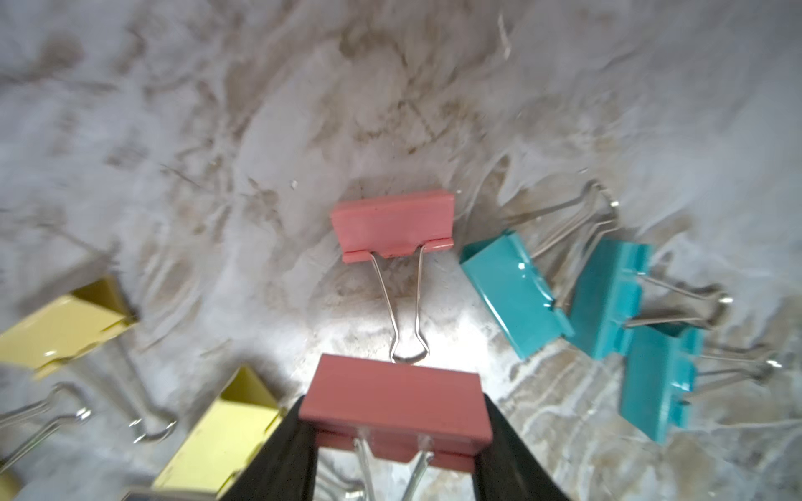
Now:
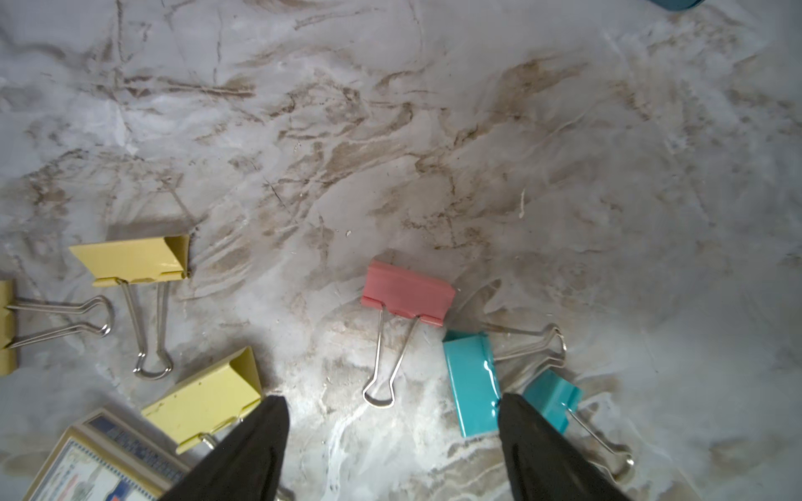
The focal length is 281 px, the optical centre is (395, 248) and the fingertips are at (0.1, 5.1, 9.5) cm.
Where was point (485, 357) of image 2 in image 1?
[519, 259]
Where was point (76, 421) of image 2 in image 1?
out of view
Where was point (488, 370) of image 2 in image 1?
[527, 272]
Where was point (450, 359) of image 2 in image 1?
[477, 279]
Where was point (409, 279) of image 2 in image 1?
[391, 206]
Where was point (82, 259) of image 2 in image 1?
[1, 357]
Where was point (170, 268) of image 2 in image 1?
[107, 322]
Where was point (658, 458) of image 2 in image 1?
[757, 281]
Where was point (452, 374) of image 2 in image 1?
[484, 294]
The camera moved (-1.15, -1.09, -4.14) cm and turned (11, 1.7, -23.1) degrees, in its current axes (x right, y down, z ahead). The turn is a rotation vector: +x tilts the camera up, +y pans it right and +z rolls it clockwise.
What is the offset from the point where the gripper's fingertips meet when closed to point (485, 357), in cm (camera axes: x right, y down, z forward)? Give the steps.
In image 1: (519, 259)
Lens distortion: small
Corrected for the turn = (519, 259) rotated by (-11, -1.7, 23.1) degrees = (489, 361)
Disparity in x = 489 − 485 = 4 px, too small to triangulate
Estimated depth ≈ 15.2 cm
Right of the camera ≈ 4.9 cm
Down from the camera ≈ 5.5 cm
Offset = (right, down, depth) − fingertips = (4.9, 5.5, 15.2) − (0.1, 5.1, 9.5) = (4.8, 0.4, 5.7) cm
Between the fingers? no
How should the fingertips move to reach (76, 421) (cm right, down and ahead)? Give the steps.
In image 1: out of view, so can't triangulate
Estimated depth ≈ 15.2 cm
Right of the camera ≈ -17.3 cm
Down from the camera ≈ 8.8 cm
Offset = (right, down, depth) − fingertips = (-17.3, 8.8, 15.2) − (0.1, 5.1, 9.5) = (-17.4, 3.7, 5.7) cm
Between the fingers? no
